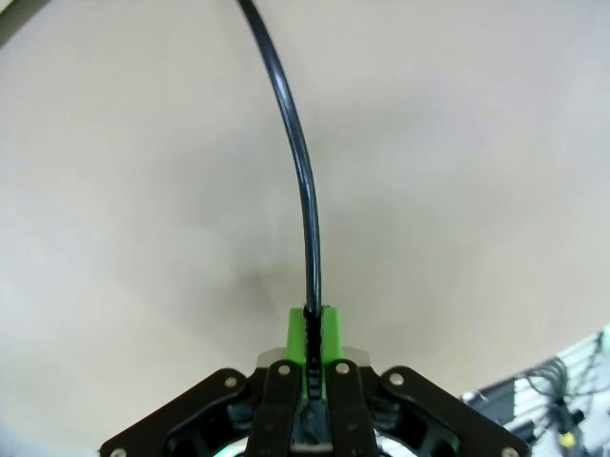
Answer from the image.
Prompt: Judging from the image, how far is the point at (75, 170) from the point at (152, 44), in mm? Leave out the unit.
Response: 102

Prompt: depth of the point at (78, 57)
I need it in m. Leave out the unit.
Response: 0.180

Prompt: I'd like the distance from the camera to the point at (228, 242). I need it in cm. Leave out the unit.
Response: 21.1

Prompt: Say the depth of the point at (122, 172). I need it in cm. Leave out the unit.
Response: 20.2

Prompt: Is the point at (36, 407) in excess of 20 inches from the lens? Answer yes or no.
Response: no

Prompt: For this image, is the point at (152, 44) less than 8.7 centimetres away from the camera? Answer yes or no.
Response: no

